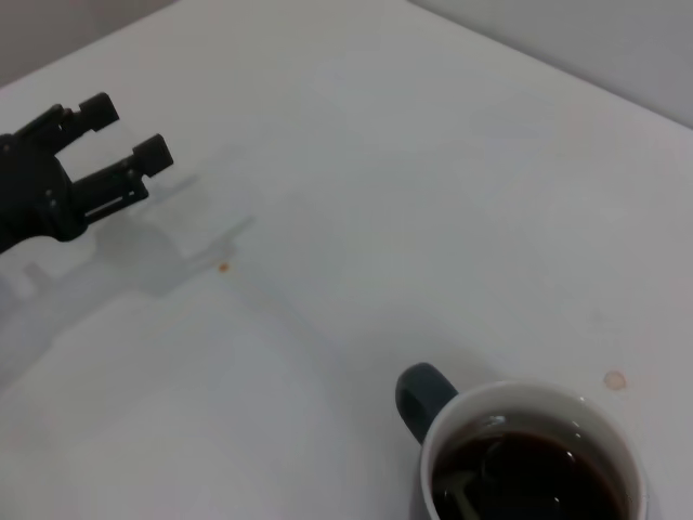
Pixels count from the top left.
1. Estimate how far from the lens pixel (33, 417) is. Use inches. Reply in plain English.
The camera is separated from pixel (33, 417) by 14.7 inches.
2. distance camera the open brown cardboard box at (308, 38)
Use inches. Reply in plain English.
I don't see any open brown cardboard box in this image.
3. Find the cup and give the pixel.
(520, 406)
